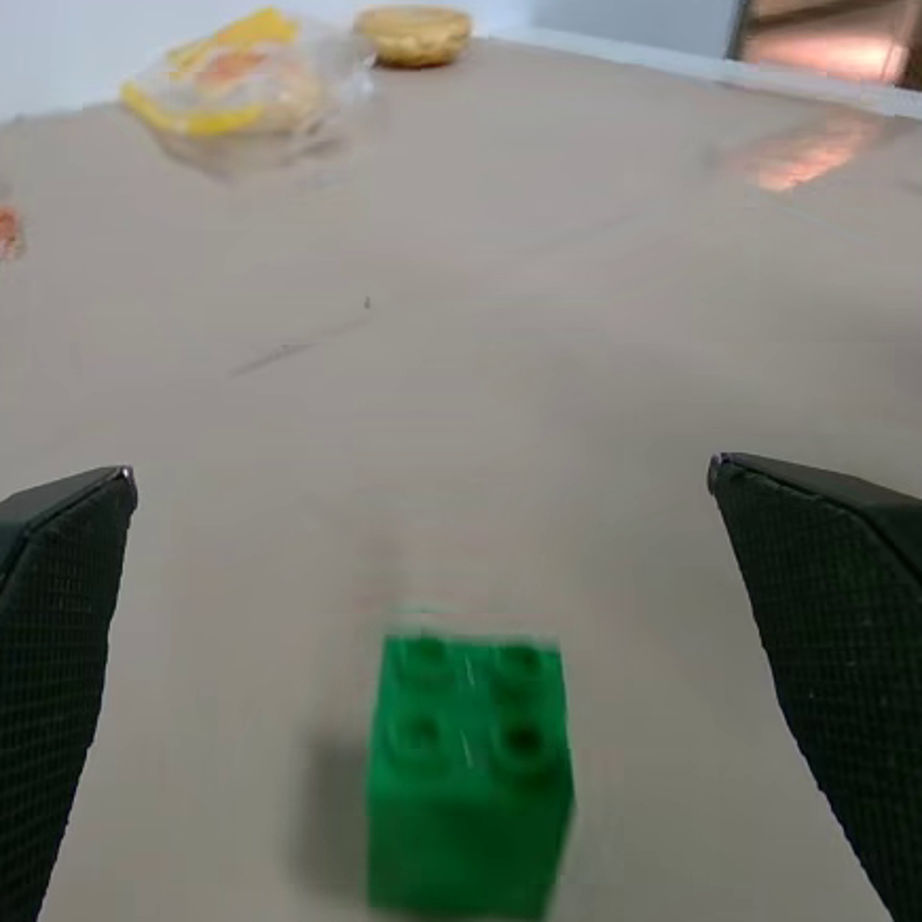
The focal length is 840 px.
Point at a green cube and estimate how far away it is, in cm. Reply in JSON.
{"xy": [470, 772], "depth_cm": 12.4}
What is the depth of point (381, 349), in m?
0.300
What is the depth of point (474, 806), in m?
0.122
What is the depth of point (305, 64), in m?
0.514
